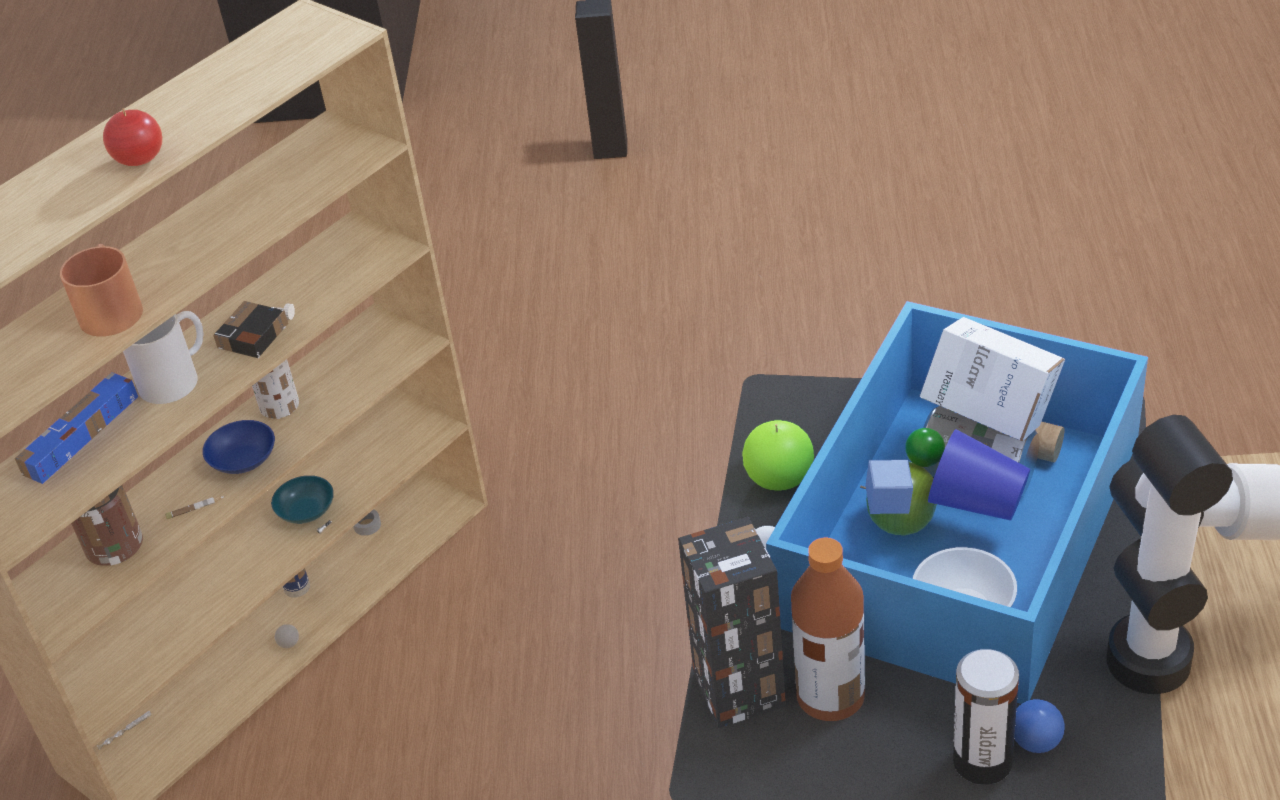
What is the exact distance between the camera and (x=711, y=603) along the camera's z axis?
1.60m

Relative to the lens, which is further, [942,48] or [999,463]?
[942,48]

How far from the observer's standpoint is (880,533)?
1879mm

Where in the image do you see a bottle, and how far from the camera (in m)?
[828, 635], 1.630 m

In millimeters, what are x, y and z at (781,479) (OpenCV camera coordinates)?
(147, 83, 1903)

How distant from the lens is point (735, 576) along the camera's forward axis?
160.0cm

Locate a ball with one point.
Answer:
[925,447]

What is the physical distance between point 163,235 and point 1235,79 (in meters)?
2.48

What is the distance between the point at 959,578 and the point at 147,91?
313.8 cm

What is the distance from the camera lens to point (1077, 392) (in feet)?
6.32

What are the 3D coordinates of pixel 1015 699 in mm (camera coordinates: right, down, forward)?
(325, 259, 1579)

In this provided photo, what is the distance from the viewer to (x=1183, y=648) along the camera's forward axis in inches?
66.71

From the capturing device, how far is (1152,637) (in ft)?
5.47

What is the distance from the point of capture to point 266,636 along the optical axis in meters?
3.07

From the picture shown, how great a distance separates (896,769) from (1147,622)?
262 mm

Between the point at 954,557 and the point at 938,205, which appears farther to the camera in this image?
the point at 938,205

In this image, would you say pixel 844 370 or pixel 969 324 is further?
pixel 844 370

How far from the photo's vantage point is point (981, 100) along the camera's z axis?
13.288 feet

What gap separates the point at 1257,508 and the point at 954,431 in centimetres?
30.4
